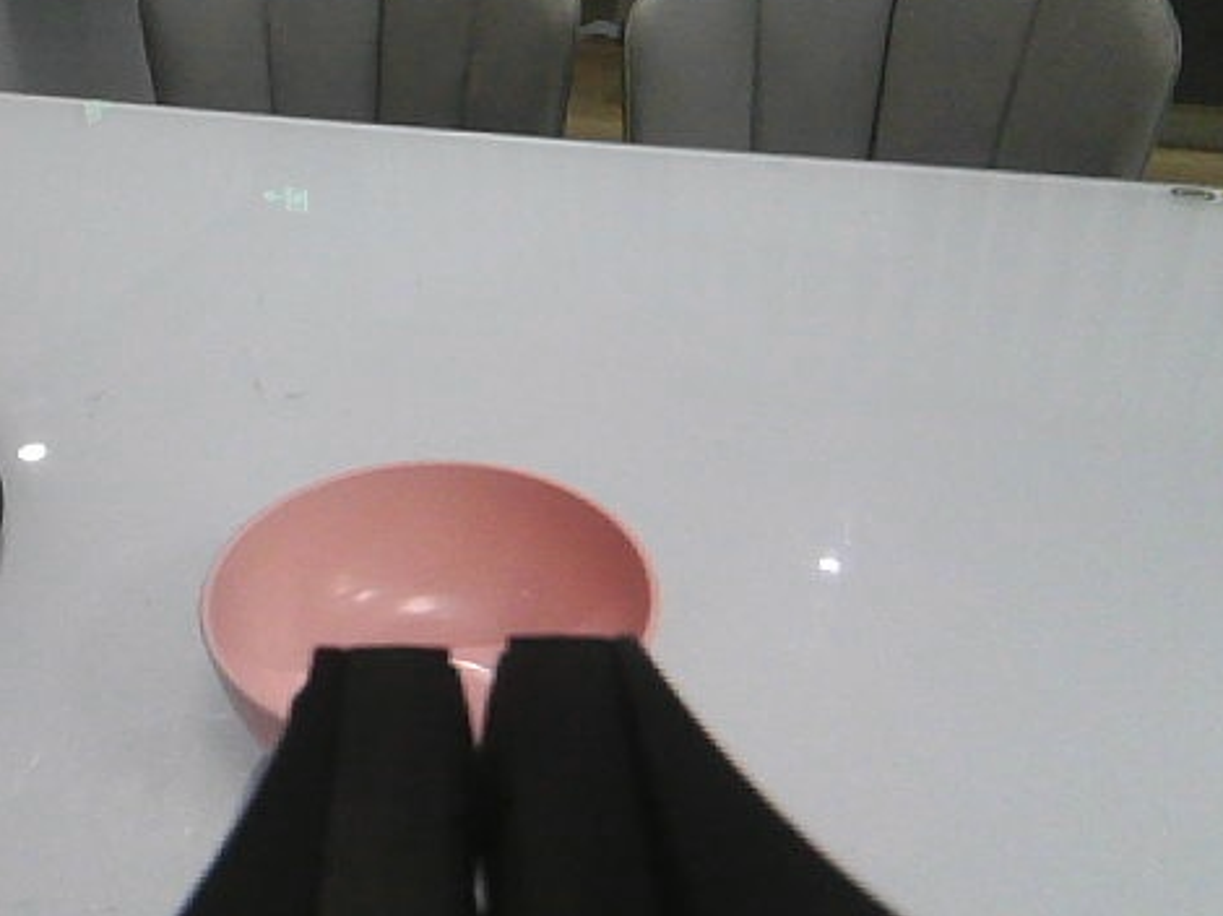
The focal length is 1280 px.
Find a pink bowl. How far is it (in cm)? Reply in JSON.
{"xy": [430, 560], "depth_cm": 43.5}
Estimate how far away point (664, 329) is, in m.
0.66
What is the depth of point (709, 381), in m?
0.61
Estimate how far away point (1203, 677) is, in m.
0.43
